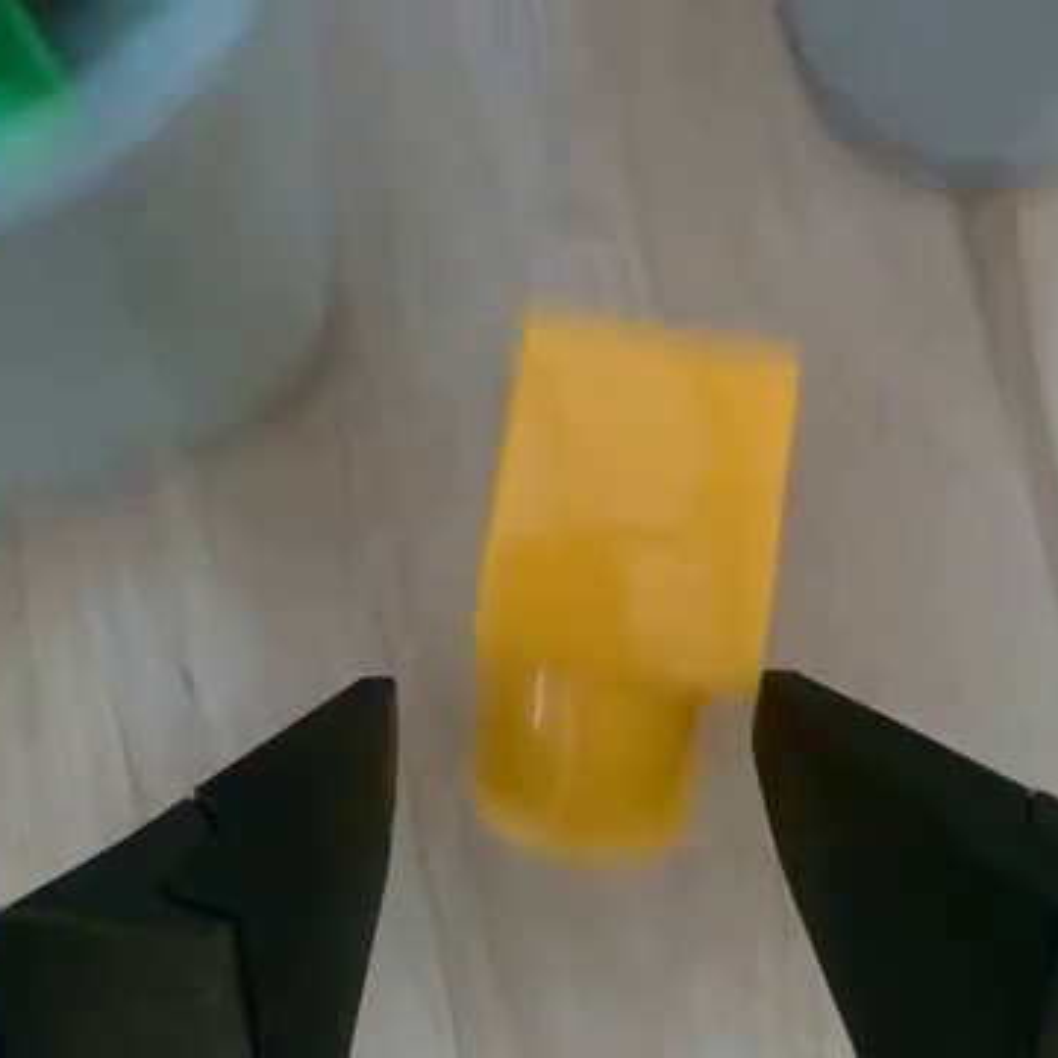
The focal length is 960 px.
The breadth of the yellow brick at (630,589) is about 3 cm.
Along its longest axis, the yellow brick at (630,589) measures 6 cm.
Seen from the camera, the yellow brick at (630,589) lies at a depth of 10 cm.
